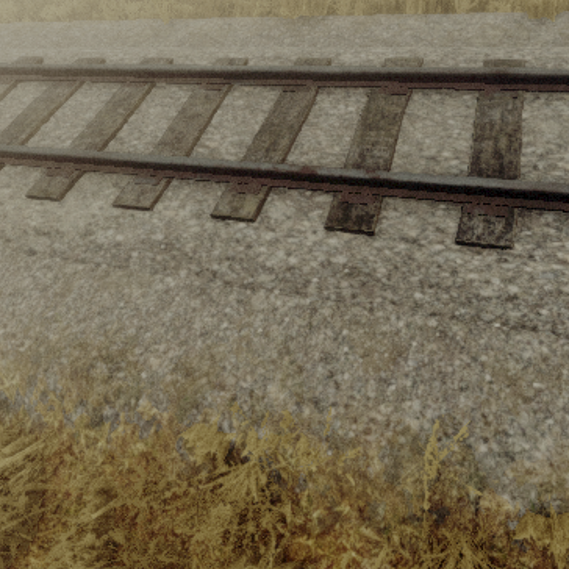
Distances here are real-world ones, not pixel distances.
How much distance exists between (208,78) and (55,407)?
3.78 m

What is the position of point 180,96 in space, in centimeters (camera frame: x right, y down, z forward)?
(-121, -226, 590)

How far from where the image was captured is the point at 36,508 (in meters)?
4.08

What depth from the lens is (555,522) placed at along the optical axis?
2756 millimetres

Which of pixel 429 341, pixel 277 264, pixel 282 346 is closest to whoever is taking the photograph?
pixel 429 341

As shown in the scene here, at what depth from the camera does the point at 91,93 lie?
21.0 ft

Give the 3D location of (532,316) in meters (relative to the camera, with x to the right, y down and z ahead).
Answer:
(1.76, 0.22, 3.41)

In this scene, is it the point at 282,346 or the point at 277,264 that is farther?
the point at 277,264

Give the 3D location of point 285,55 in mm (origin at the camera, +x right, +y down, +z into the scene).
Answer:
(22, -2836, 5905)

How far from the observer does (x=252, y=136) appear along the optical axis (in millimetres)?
5129

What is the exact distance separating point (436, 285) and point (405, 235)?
0.51 meters

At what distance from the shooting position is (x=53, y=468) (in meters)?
4.35

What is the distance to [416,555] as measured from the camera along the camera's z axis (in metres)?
3.32

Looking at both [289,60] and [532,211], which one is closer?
[532,211]

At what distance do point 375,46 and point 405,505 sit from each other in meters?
5.05

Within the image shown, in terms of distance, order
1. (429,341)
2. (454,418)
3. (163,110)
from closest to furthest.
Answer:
(454,418)
(429,341)
(163,110)

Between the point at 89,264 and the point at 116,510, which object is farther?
the point at 89,264

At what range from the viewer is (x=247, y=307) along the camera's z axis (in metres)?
4.14

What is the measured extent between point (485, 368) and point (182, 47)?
5.88m

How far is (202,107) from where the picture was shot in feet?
18.2

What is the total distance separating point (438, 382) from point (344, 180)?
6.10 ft

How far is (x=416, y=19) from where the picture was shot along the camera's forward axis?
5998 mm

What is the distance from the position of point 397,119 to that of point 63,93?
4351mm
